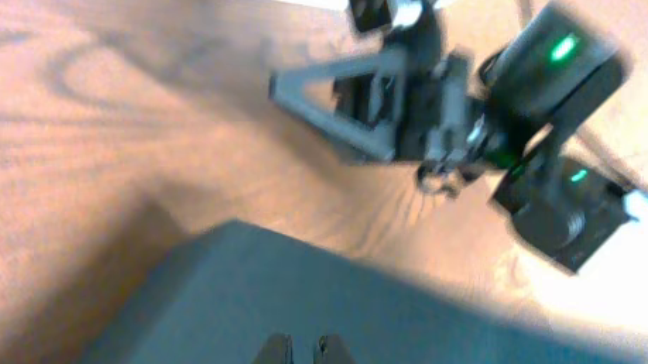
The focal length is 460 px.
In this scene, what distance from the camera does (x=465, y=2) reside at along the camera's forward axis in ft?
3.033

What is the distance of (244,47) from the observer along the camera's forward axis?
1.708 feet

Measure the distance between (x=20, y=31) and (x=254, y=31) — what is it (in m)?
0.269

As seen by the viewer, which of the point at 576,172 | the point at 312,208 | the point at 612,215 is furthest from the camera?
the point at 312,208

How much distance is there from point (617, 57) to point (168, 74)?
0.351 meters

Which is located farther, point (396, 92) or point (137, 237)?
point (137, 237)

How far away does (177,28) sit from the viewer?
0.448 m

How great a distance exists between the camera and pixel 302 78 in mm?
259

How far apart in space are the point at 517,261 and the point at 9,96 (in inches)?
36.32

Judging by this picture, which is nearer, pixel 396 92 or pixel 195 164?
pixel 396 92

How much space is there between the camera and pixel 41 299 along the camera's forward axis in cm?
27.7

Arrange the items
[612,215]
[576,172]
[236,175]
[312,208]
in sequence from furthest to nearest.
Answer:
[312,208]
[236,175]
[576,172]
[612,215]

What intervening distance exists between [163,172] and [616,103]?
2.624 ft

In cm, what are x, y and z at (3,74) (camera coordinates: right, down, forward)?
(-22.0, -7.4, 30.7)

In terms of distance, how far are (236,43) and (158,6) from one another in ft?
0.316

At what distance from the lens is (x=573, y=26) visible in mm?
286

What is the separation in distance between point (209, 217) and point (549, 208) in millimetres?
268

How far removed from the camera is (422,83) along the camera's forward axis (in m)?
0.276

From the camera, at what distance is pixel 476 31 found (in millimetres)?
919

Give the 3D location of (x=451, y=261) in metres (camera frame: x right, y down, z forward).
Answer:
(0.202, 0.128, 0.735)

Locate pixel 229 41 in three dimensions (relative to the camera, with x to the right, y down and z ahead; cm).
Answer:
(-10.4, -15.4, 50.4)

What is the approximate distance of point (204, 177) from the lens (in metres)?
0.412
